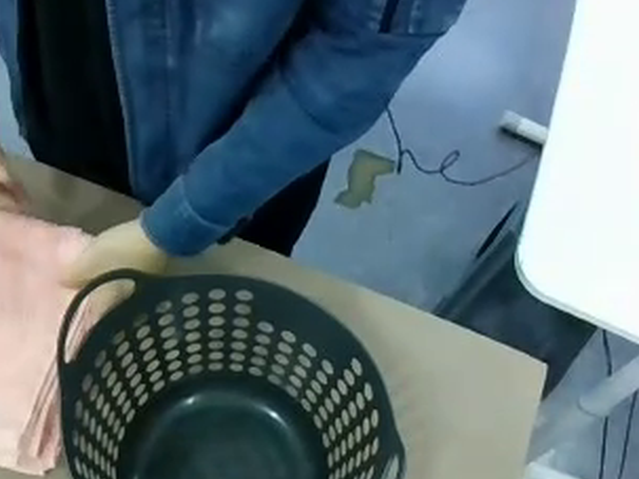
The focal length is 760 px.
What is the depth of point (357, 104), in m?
0.616
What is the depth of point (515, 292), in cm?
154.0
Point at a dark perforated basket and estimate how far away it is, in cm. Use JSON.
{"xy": [233, 446], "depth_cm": 75.1}
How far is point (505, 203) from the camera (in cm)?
199.6
